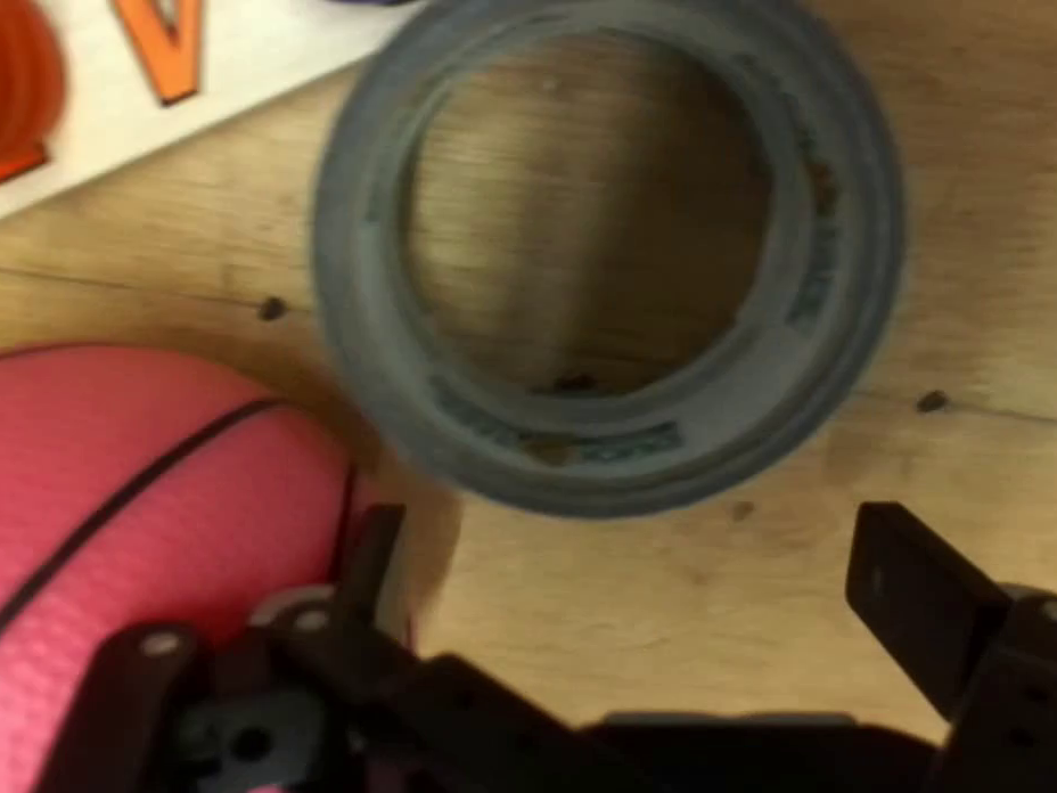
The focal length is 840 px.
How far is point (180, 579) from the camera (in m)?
0.121
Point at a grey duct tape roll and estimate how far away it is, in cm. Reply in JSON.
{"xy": [593, 457], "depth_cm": 15.4}
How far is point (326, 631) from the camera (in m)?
0.110
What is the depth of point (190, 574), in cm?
12.3
